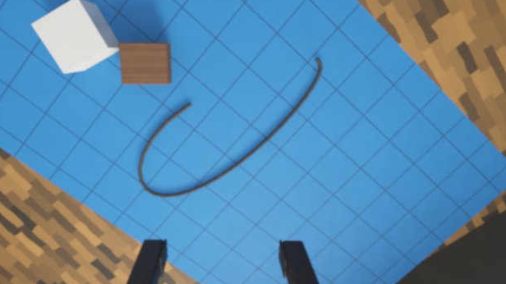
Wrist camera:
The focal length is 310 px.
The gripper-frame vertical offset from the gripper line to the block seen at (145, 63) comes out to 8 cm up.
In this image, the block seen at (145, 63) sits on the gripper's left.
To bring the tool in line with the block seen at (76, 35), nudge it left.
